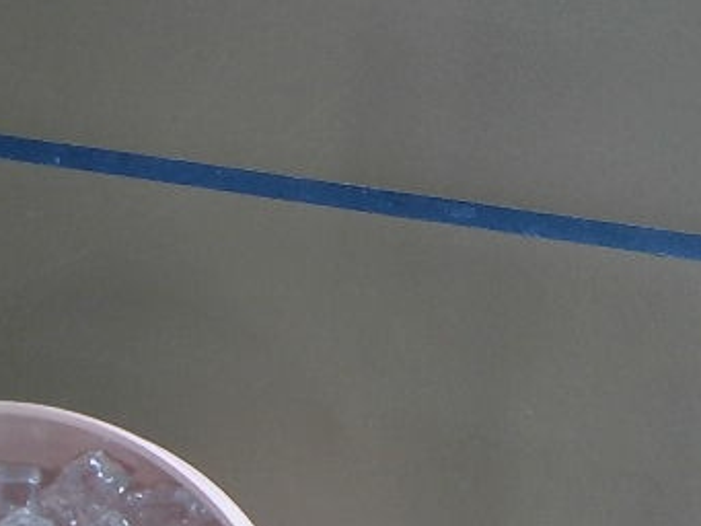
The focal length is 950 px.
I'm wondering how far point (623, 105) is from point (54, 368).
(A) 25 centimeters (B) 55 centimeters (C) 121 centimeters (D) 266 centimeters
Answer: A
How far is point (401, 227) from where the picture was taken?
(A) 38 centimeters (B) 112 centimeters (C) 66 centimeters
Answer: A
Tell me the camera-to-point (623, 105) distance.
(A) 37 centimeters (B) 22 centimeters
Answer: A
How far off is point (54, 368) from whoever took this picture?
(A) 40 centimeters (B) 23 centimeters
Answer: A
